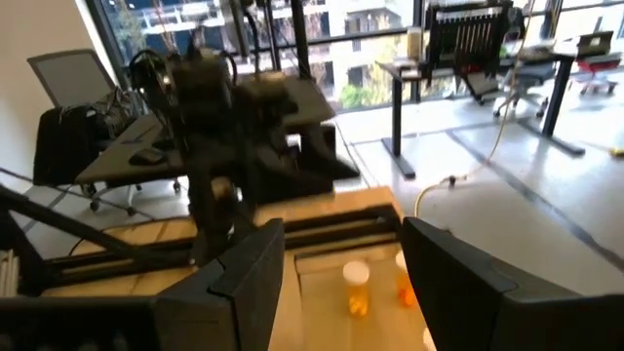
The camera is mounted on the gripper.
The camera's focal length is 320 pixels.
1. Where's the yellow bottle at (356, 272) relative to the claw, left or right?
right
2. What is the depth gap between the gripper fingertips and the yellow bottle at (356, 272), along the approach direction only? (in millimetres)
170
